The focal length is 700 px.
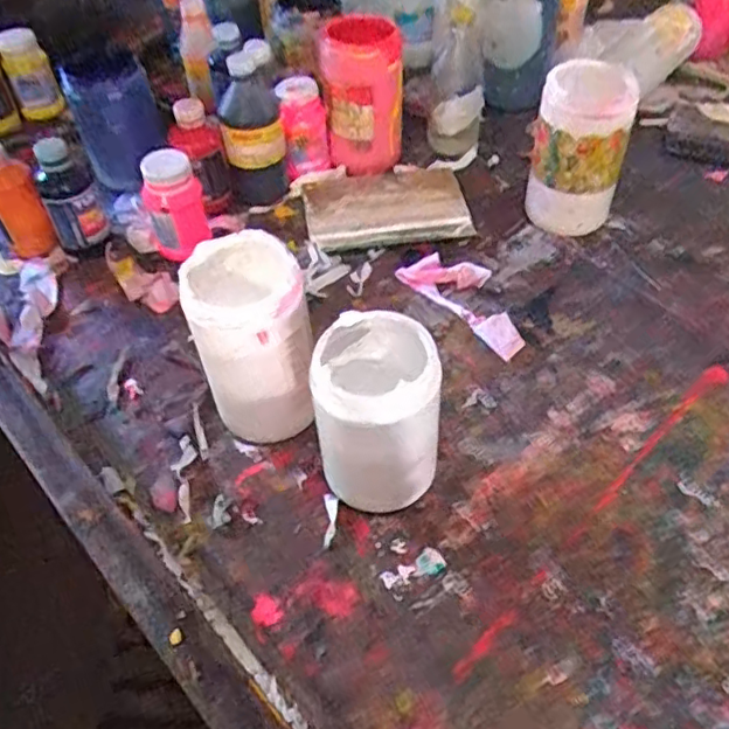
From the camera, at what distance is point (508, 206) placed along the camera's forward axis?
0.832 m

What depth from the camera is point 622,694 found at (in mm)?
474

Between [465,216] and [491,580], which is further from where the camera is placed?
[465,216]

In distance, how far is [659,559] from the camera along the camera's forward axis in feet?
1.761

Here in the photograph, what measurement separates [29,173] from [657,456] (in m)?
0.678

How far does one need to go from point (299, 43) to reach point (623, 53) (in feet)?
1.331

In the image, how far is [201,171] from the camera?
0.764 meters

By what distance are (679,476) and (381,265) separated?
370 millimetres

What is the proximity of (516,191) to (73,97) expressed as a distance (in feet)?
1.780

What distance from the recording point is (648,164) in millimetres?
844

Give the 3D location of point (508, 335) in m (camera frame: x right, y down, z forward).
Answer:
(0.142, -0.028, 0.682)

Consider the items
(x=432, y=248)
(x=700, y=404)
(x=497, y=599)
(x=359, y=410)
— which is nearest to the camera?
(x=359, y=410)

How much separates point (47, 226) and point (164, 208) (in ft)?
0.549

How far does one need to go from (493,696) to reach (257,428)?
0.281 meters

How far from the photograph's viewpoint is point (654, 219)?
80.3 cm

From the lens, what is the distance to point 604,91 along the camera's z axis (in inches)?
26.76

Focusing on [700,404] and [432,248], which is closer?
[700,404]

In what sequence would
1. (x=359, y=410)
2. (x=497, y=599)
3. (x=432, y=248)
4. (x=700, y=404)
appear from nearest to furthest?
1. (x=359, y=410)
2. (x=497, y=599)
3. (x=700, y=404)
4. (x=432, y=248)

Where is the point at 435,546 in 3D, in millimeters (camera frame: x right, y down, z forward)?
(56, 144, 551)

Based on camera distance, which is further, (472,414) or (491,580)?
(472,414)

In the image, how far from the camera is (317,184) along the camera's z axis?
843mm

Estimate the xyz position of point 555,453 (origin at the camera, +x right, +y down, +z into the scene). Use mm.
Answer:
(165, 77, 601)

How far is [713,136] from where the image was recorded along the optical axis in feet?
2.927
